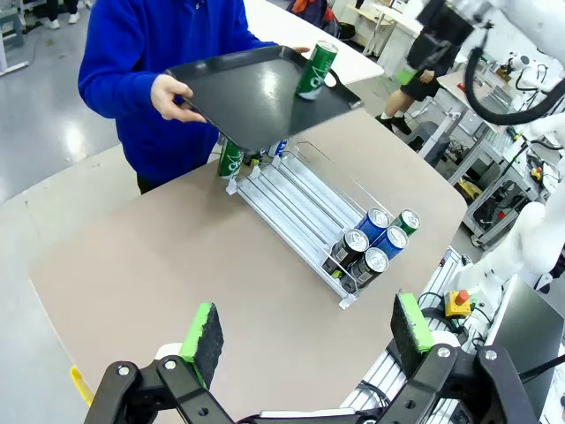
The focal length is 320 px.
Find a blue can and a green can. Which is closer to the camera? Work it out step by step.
Blue can: at (393, 242), depth ≈ 60.6 cm
Green can: at (224, 172), depth ≈ 73.8 cm
Compare the depths: 60.6 < 73.8
Closer to the camera: blue can
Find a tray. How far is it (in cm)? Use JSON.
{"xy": [244, 90], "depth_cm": 65.2}
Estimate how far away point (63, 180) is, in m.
1.569
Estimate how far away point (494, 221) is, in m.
2.217
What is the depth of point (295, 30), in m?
1.530
